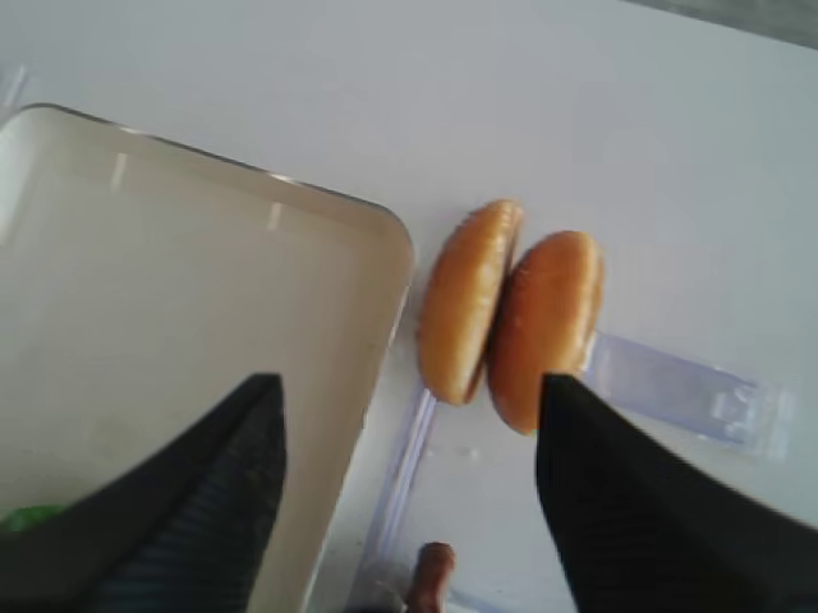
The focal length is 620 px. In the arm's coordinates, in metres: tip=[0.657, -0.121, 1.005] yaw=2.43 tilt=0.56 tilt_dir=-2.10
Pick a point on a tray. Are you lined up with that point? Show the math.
Tray: pixel (171, 271)
Spot straight below the gripper: (445, 403)
Error right in the picture ≈ -0.156 m
Error up in the picture ≈ 0.071 m
Picture right, in the arm's axes = (cos(yaw), sin(yaw)) = (cos(2.43), sin(2.43)) = (-0.757, 0.653)
Picture up, in the arm's axes = (-sin(yaw), cos(yaw)) = (-0.653, -0.757)
Move = error right * picture right + error up * picture up = -0.156 * (-0.757, 0.653) + 0.071 * (-0.653, -0.757) = (0.072, -0.156) m
Goal = tip + move = (0.657, -0.121) + (0.072, -0.156) = (0.729, -0.277) m
Length of the move = sqrt(0.072^2 + (-0.156)^2) = 0.172 m
Lined up (within 0.02 m)? 0.172 >= 0.02, so no
